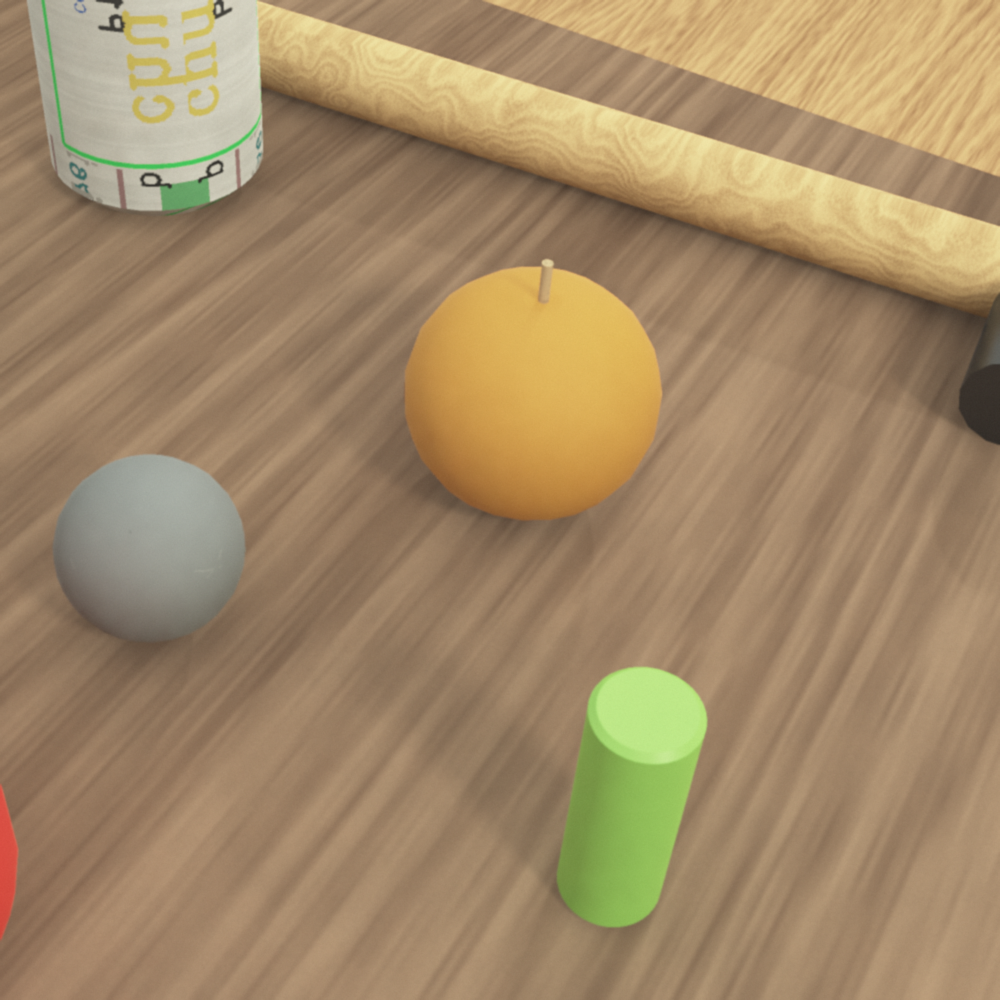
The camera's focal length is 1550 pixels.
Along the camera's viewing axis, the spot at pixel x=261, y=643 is 33.9 cm out.
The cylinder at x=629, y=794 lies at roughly 26.4 cm from the camera.
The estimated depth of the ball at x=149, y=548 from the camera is 31.0 cm.
